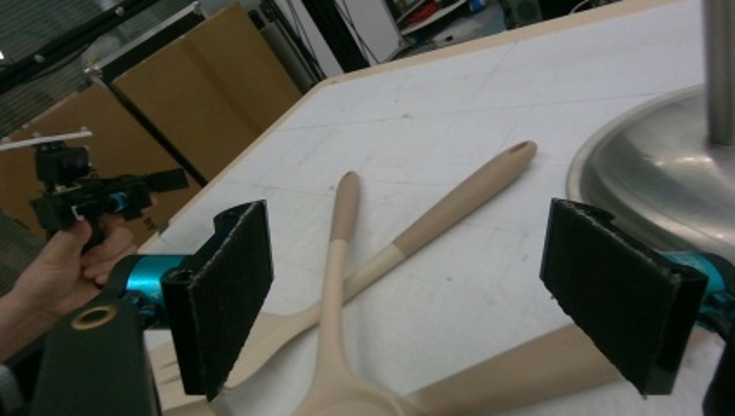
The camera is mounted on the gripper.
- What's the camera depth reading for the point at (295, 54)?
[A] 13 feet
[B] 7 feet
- B
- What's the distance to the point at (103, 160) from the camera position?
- 6 feet
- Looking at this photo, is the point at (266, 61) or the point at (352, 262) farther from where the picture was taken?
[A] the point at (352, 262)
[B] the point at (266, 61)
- B
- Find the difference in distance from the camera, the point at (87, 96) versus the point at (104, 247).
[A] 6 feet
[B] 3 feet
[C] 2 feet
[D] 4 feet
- D
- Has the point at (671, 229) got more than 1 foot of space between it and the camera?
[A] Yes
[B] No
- B
